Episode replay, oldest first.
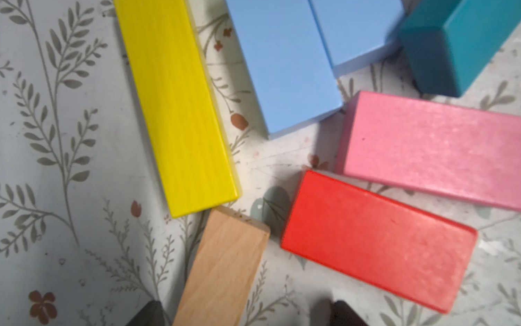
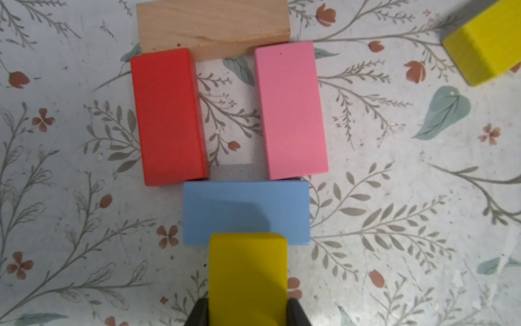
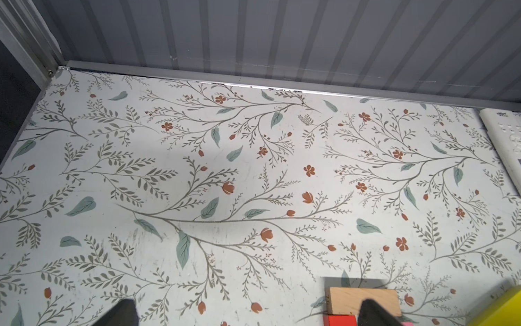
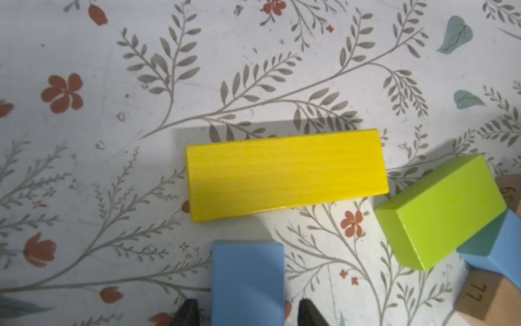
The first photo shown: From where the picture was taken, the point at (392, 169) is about 3.4 inches away.
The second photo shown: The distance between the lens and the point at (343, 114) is 5.1 inches.
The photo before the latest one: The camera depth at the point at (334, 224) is 11.8 inches.
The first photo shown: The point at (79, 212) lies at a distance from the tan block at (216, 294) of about 3.1 inches.
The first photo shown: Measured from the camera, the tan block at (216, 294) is 3.4 inches away.
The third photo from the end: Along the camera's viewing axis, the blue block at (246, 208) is 4.3 inches out.
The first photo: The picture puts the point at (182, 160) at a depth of 3.6 inches.
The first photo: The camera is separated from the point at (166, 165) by 3.6 inches.
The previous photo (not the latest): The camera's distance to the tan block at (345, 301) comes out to 9.6 inches.
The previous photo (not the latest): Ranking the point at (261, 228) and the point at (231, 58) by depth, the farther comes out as the point at (231, 58).
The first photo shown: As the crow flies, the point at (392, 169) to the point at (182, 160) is 3.1 inches.
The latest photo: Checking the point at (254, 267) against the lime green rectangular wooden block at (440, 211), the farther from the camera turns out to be the lime green rectangular wooden block at (440, 211).
